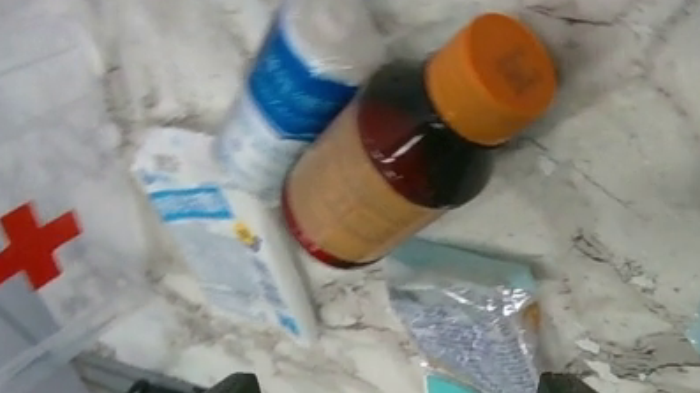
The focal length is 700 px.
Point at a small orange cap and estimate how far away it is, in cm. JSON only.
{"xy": [491, 78], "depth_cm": 16.2}
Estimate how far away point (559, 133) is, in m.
0.20
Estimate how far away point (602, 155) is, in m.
0.19
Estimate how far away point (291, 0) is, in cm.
20.1
